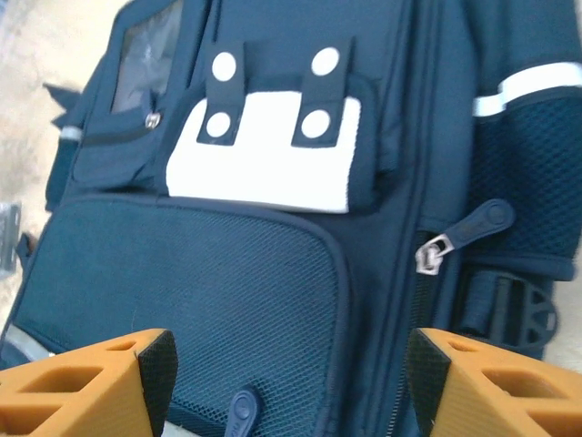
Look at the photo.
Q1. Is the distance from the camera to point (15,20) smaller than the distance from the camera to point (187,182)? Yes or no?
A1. No.

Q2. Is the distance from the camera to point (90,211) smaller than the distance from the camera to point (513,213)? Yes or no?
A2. No.

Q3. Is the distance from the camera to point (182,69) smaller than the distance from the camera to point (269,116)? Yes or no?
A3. No.

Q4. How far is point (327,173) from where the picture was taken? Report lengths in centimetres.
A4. It's about 16.4 cm away.

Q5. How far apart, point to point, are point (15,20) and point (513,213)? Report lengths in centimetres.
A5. Roughly 80.0 cm.

